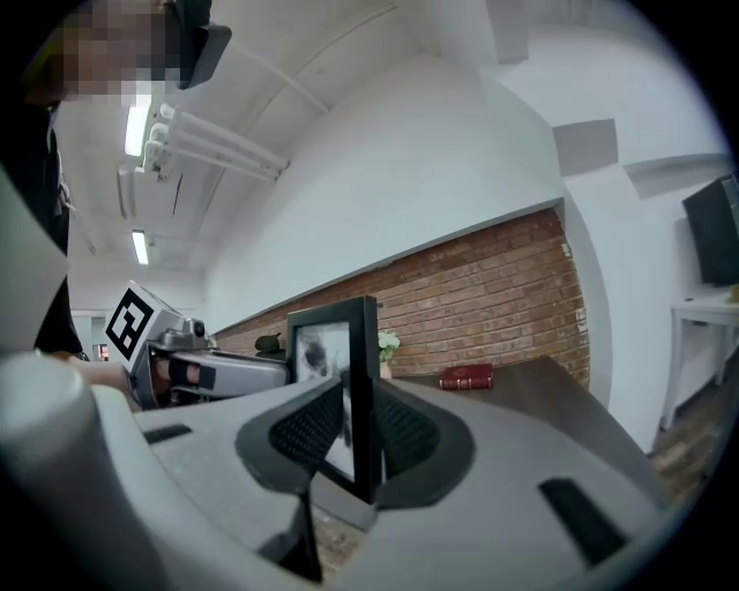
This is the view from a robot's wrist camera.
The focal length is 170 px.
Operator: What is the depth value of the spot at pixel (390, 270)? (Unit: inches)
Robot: 40.9 inches.
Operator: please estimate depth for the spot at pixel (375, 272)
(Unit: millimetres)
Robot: 1093 millimetres.
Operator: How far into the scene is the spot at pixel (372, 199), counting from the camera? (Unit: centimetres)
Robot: 95.7 centimetres.
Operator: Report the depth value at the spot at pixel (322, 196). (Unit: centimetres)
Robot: 119.4 centimetres.
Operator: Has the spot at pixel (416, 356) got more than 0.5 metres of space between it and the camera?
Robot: Yes.
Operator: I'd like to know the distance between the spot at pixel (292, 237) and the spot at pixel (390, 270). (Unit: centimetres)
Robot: 89.1 centimetres.
